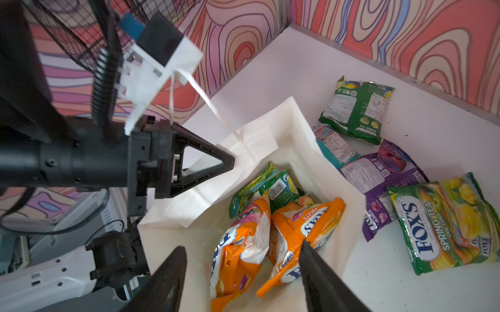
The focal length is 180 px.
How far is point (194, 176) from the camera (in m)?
0.196
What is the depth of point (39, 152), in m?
0.131
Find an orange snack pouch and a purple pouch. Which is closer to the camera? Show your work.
Orange snack pouch: pixel (242, 248), depth: about 19.8 cm
Purple pouch: pixel (382, 169), depth: about 33.1 cm
Depths: 19.8 < 33.1
Closer: orange snack pouch
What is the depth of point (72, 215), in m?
0.562
